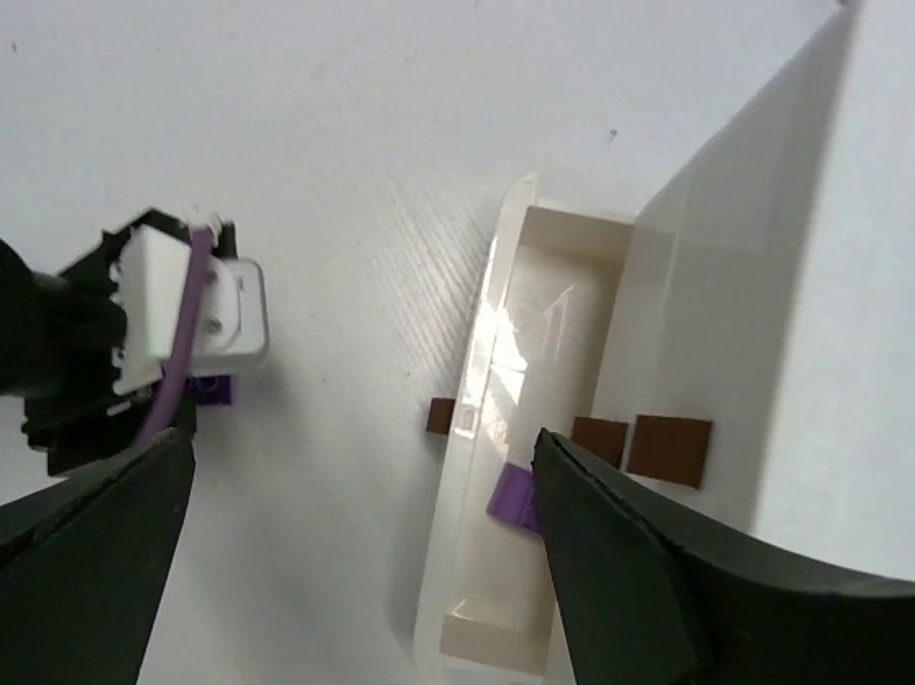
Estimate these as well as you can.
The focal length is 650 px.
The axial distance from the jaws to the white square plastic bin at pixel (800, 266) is 3.6 centimetres.
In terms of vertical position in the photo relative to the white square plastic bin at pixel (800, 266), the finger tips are further down.
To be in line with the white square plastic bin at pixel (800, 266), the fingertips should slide 10.5 centimetres right.
